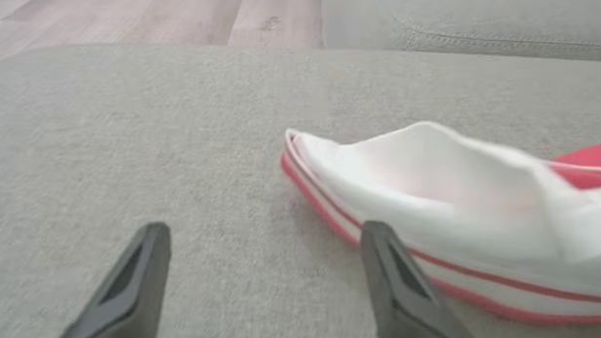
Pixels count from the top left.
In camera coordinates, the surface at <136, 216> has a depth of 19.5 cm.
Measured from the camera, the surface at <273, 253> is 18.1 cm away.
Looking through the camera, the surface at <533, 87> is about 31.6 cm away.
